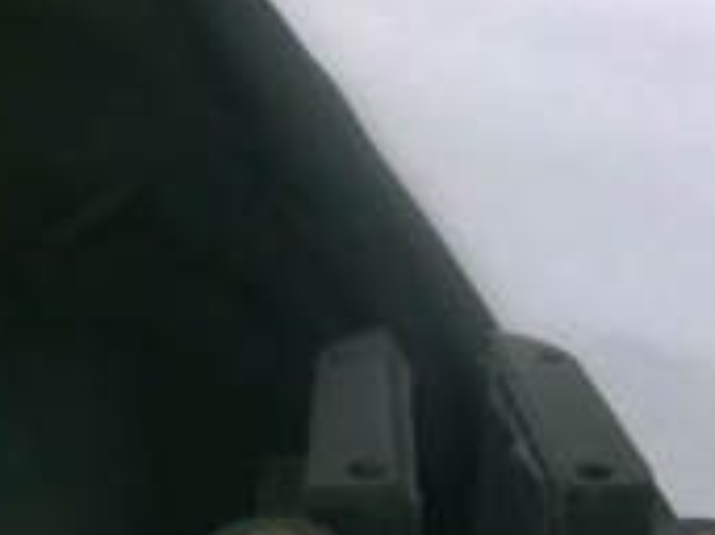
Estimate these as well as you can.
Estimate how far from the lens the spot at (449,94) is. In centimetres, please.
around 15 cm

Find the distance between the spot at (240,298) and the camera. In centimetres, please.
around 14 cm

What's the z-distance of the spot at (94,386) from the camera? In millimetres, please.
around 142 mm

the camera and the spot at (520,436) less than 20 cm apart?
yes

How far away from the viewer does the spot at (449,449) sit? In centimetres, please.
around 12 cm

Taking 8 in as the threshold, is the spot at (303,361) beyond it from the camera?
no

